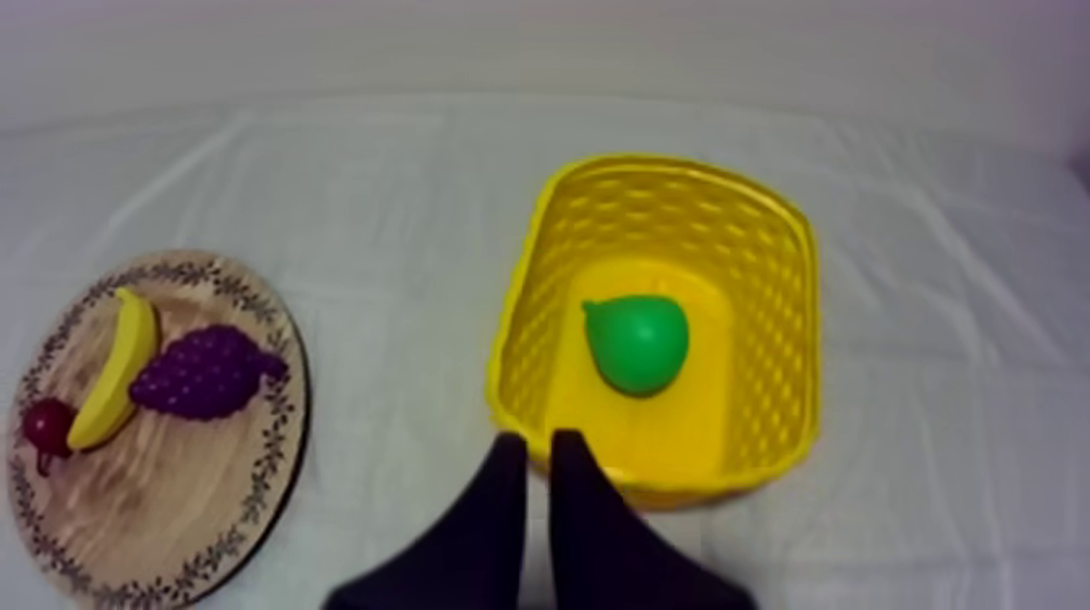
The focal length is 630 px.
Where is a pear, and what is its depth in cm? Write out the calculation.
Location: (635, 341)
Edges: (633, 295), (645, 396)
Span in pixels = √((645 − 633)² + (396 − 295)²) = 102 px
True span ≈ 6.7 cm
Depth = focal length × true span / span in pixels = 630 × 6.7 / 102 = 41.4 cm
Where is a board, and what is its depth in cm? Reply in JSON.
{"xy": [145, 502], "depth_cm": 37.0}
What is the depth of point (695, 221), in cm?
43.9
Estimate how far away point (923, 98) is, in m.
0.550
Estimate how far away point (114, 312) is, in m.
0.440
